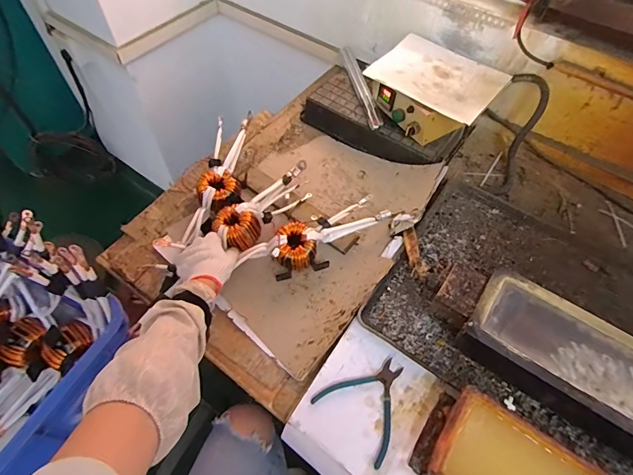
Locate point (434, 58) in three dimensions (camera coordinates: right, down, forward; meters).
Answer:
(0.266, -0.403, 0.847)

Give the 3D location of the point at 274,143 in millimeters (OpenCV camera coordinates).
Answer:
(-102, -231, 921)

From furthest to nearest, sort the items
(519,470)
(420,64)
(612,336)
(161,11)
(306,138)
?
(161,11) > (306,138) > (420,64) > (612,336) > (519,470)

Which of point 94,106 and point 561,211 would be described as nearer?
point 561,211

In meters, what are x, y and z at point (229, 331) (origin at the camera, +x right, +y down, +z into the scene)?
(-0.154, 0.166, 0.662)

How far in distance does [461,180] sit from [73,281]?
2.450 feet

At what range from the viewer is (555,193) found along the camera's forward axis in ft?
2.728

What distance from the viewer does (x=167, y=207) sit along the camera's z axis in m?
0.797

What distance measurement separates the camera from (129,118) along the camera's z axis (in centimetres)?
134.4

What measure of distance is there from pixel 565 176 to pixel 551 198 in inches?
3.87

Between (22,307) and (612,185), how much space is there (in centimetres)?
125.4

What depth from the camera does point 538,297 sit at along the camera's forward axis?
58.7cm

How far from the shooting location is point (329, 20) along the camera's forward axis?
95.6 cm

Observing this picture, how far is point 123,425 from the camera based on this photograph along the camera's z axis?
327 millimetres

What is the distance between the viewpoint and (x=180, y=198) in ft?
2.662

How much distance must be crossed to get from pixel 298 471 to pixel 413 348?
22.45 inches

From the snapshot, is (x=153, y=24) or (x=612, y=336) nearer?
(x=612, y=336)

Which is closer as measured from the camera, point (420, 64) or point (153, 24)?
point (420, 64)

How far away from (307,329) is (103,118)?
4.079 ft

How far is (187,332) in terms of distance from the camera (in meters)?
0.460

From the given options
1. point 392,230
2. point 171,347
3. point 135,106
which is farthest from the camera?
point 135,106

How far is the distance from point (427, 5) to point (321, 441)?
910 millimetres

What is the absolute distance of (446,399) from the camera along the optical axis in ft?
1.891
